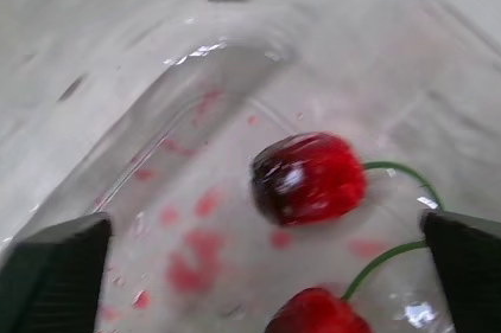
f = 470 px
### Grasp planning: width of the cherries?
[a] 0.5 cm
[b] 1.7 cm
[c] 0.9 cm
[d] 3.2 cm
[d]

